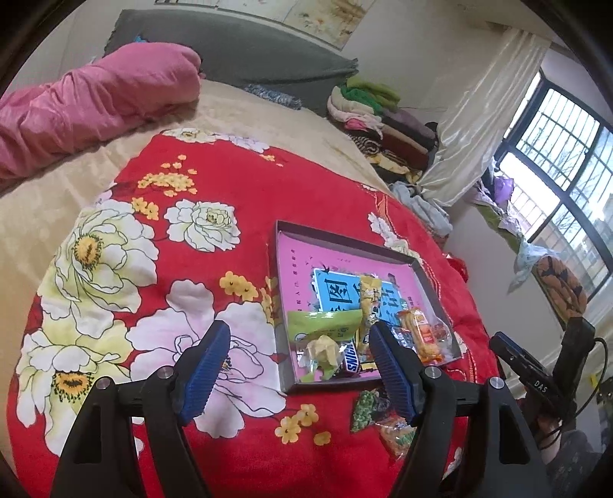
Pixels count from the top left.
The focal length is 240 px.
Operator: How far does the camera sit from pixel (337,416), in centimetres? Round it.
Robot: about 20 centimeters
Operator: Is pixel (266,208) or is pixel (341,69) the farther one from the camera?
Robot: pixel (341,69)
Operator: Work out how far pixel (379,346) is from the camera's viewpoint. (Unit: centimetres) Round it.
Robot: about 10 centimeters
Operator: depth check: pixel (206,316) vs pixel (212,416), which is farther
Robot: pixel (206,316)
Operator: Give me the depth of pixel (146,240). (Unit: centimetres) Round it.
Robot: about 22 centimeters
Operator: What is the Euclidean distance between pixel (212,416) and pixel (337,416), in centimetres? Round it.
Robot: about 12 centimeters
